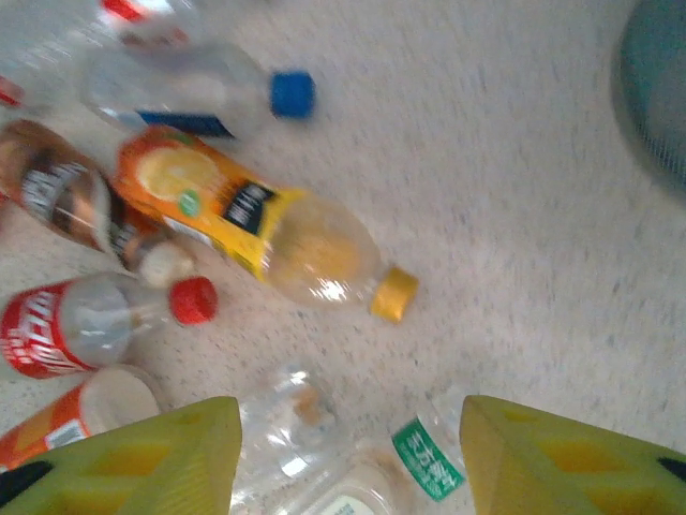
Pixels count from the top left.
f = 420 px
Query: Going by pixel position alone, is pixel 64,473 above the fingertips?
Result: No.
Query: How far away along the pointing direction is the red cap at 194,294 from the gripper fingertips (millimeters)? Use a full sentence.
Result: Ignoring sideways offset, the red cap at 194,294 is ahead of the fingertips along the gripper's pointing direction by 152 mm.
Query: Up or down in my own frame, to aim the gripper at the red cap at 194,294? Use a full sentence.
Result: In the gripper's own frame, the vertical direction toward the red cap at 194,294 is down.
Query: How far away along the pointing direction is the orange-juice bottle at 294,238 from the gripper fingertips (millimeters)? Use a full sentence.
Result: Ignoring sideways offset, the orange-juice bottle at 294,238 is ahead of the fingertips along the gripper's pointing direction by 147 mm.
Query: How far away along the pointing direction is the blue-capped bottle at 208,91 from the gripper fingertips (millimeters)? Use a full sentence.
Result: Ignoring sideways offset, the blue-capped bottle at 208,91 is ahead of the fingertips along the gripper's pointing direction by 224 mm.
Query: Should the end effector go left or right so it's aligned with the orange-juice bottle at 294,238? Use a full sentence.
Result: With the gripper as reference, the orange-juice bottle at 294,238 sits to the left.
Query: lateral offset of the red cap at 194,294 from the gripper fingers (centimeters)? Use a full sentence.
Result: The left/right displacement of the red cap at 194,294 relative to the tool tip is 9.4 cm left.
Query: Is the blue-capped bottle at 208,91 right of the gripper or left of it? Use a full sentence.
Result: Relative to the end effector, the blue-capped bottle at 208,91 falls on the left.
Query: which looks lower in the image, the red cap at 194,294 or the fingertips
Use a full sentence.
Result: The fingertips are lower in the image.
